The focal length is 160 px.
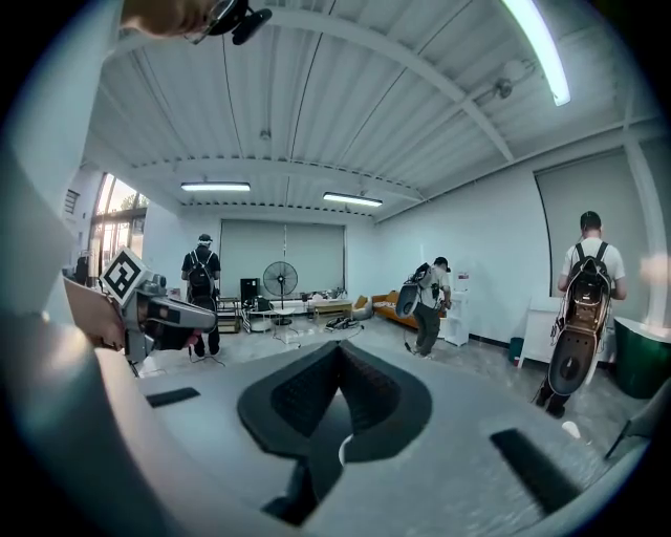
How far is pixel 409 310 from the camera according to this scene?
5.984 feet

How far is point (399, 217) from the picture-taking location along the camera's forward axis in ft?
13.490

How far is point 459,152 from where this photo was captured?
5.698 feet

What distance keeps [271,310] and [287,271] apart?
3.689 feet

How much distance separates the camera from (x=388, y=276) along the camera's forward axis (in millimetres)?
4600

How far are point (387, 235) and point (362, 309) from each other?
2.339 meters

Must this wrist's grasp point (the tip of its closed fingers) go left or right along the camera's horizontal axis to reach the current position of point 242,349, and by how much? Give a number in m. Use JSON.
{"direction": "left", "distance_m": 1.509}

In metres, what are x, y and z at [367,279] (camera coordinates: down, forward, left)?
(0.471, 4.935, -0.997)

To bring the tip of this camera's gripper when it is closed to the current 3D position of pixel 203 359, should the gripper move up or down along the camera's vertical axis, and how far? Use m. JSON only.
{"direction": "down", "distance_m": 1.316}

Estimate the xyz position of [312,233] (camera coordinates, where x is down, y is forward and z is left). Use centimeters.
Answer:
(-94.4, 469.1, 69.3)

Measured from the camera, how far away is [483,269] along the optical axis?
82.75 inches

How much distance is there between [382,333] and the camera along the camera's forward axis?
9.942ft

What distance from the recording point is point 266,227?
4259 millimetres

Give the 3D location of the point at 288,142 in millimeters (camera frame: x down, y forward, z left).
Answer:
(-1673, 1800, 642)

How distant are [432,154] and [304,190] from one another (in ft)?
8.560

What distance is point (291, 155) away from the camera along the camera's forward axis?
82.28 inches

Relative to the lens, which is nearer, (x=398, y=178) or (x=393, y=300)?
(x=398, y=178)

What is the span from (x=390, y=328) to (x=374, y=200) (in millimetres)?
2713

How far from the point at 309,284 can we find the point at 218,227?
10.052ft

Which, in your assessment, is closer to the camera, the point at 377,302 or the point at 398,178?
the point at 398,178

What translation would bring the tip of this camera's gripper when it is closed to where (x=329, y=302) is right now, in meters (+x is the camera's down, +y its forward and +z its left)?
(0.906, 3.819, 0.150)

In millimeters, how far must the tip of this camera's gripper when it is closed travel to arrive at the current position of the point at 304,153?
2650

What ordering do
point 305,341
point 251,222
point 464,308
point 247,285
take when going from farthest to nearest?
point 251,222 → point 247,285 → point 305,341 → point 464,308

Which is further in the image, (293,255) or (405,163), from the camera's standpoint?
(293,255)

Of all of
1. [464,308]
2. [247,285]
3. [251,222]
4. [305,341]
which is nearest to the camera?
[464,308]

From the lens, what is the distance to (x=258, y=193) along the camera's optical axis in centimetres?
331.3

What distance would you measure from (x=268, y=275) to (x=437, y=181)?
425.6 centimetres
